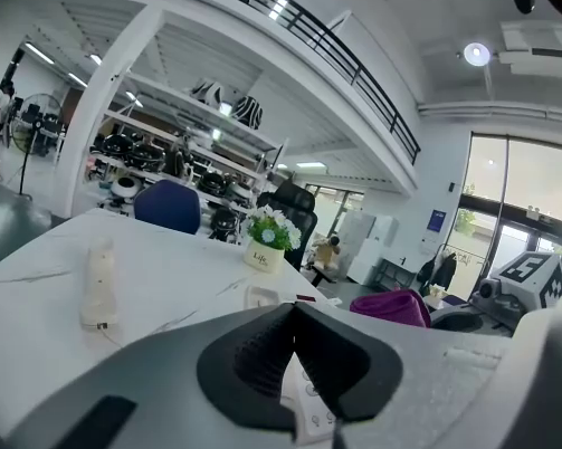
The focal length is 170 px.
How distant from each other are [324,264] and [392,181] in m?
2.393

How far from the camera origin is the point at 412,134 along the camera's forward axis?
3.008m

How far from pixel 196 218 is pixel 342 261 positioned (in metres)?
3.667

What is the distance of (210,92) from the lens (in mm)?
1436

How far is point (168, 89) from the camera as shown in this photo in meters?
1.239

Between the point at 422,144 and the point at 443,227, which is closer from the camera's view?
the point at 443,227

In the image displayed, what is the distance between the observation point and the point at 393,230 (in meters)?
3.292

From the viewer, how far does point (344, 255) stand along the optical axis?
3.952 meters

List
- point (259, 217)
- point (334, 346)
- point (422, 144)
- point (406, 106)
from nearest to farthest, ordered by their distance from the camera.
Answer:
1. point (334, 346)
2. point (259, 217)
3. point (406, 106)
4. point (422, 144)

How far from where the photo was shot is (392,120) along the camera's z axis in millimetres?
2566

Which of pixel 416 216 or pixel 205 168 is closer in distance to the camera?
pixel 416 216

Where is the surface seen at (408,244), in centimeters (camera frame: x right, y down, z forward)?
(266.7, 43.7, 300.4)

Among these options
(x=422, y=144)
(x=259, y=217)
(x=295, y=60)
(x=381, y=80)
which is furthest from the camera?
(x=422, y=144)

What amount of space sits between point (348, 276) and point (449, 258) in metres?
2.160

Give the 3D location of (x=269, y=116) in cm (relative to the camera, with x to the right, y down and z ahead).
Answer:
(-25.5, -220.3, 309.2)

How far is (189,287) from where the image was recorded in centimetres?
30.3

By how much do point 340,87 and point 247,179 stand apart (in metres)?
1.681

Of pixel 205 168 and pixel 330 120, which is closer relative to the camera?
pixel 330 120

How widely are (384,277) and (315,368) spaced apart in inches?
155.33

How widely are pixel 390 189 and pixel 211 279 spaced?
439.5 centimetres

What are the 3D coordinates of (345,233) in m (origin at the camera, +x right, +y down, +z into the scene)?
(1.648, 0.252, 4.118)

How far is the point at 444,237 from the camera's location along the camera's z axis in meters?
2.450

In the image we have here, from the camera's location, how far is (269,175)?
6.281 feet
